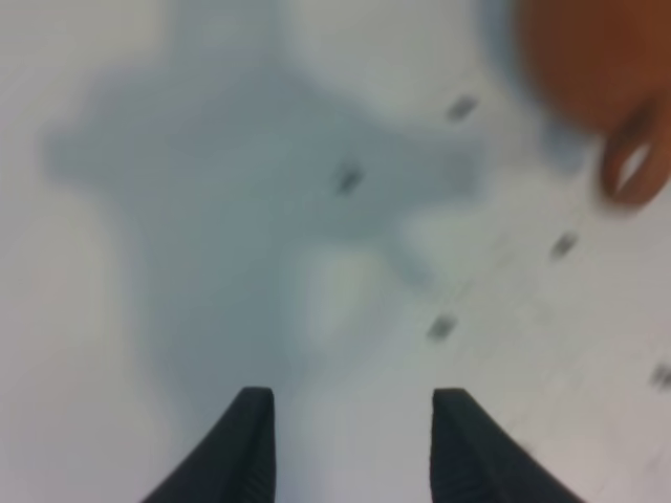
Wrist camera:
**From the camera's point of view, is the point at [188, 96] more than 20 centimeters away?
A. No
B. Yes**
B.

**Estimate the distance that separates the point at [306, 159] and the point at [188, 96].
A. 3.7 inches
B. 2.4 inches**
B.

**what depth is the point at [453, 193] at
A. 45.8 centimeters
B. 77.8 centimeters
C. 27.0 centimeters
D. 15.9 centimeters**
C.

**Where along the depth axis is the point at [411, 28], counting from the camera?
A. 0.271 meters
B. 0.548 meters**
A.

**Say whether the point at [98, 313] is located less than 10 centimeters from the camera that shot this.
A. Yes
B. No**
B.

